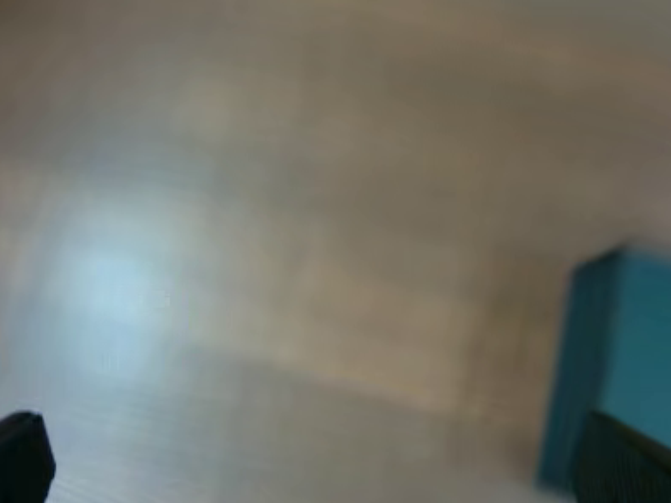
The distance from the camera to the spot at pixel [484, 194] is 0.506 metres.
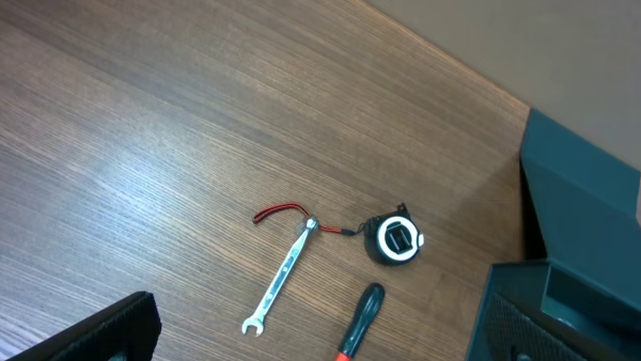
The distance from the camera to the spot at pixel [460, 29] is 0.451 metres.
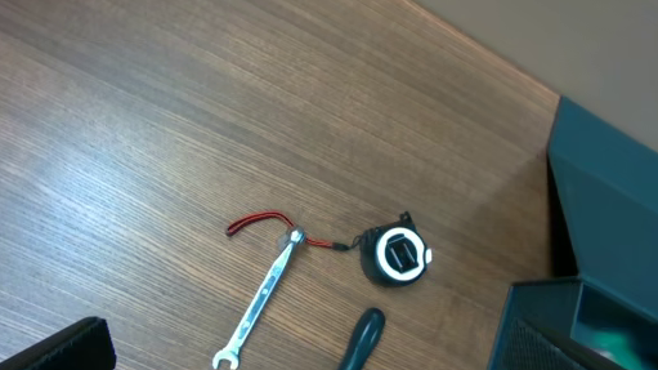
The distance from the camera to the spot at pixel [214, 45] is 0.400 metres.
